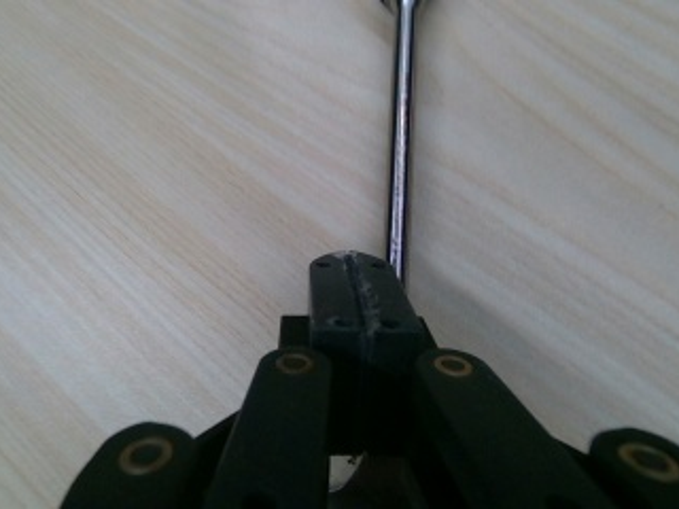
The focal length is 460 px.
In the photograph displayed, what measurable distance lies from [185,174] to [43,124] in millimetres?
51

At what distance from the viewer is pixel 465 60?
0.136 m

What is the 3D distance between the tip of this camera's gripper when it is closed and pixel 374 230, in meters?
0.023

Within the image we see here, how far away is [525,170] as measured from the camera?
13.0 centimetres

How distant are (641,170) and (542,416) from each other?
7.0 cm

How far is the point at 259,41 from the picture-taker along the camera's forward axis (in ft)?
0.458

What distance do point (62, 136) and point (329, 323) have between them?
0.374ft

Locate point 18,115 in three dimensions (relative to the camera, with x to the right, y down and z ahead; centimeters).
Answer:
(-10.2, -4.4, 13.8)

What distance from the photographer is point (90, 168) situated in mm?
134

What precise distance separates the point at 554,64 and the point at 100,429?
0.162 meters

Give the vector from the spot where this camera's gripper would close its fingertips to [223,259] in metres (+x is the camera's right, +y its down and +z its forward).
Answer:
(-0.032, -0.005, 0.015)

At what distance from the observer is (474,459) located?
5.2 cm

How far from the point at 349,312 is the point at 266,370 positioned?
0.059 feet

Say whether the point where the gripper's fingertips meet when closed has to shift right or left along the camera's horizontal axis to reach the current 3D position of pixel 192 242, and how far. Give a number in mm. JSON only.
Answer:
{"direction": "left", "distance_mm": 41}

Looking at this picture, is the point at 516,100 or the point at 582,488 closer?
the point at 582,488

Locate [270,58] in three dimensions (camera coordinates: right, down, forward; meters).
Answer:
(-0.021, -0.060, 0.138)

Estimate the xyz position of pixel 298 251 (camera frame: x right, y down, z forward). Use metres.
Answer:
(-0.012, -0.001, 0.128)

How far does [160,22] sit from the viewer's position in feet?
0.466

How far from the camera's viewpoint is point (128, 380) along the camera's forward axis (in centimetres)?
12.2

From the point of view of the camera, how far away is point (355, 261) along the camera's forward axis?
0.307ft

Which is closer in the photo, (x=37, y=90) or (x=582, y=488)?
(x=582, y=488)

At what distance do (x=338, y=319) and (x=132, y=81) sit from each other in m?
0.110

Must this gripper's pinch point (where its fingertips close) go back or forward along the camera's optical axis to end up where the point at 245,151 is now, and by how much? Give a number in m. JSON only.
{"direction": "forward", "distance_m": 0.021}

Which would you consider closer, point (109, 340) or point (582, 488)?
point (582, 488)

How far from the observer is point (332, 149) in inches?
5.22
